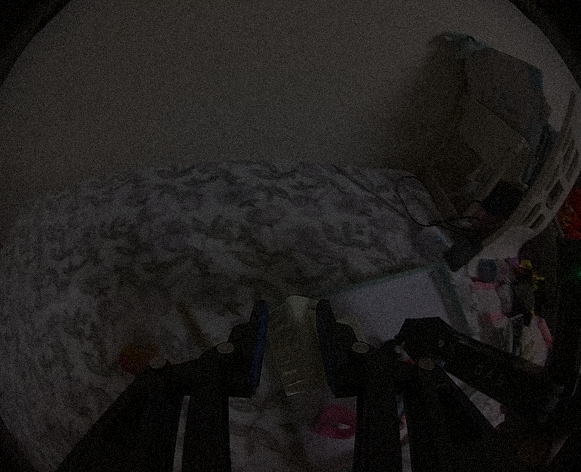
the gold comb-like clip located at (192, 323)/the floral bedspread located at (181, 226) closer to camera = The gold comb-like clip
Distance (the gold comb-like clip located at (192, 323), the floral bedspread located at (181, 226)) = 16 cm
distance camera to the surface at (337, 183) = 43 cm
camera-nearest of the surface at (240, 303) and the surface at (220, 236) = The surface at (240, 303)
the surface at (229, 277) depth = 29 cm
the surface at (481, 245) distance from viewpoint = 27 cm
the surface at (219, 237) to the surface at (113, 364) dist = 25 cm
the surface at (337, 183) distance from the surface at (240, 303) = 30 cm
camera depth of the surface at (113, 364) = 20 cm
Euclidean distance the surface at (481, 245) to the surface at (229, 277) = 40 cm
